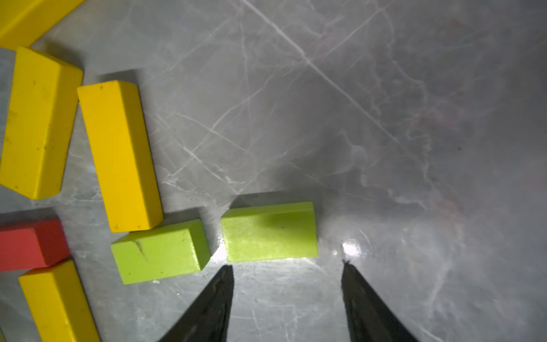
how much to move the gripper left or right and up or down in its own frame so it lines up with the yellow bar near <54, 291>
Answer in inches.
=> 6.6 in left and 2.0 in down.
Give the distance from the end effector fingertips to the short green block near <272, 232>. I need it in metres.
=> 0.028 m.
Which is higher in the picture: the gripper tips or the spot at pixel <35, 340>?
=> The gripper tips.
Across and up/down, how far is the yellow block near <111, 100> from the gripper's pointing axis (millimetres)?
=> 107 mm left and 69 mm up.
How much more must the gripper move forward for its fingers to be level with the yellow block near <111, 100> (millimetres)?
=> 60 mm.
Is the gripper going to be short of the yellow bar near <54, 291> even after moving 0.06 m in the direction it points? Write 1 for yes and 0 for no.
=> 0
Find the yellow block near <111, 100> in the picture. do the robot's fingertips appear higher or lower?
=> Lower.
